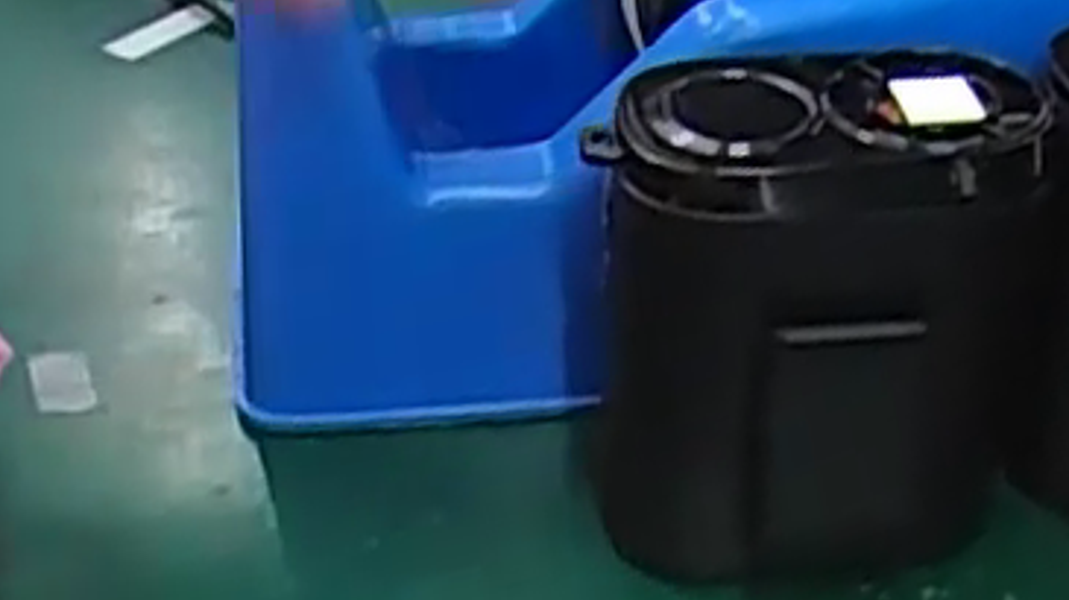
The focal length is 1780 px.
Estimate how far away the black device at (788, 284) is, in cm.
28.6
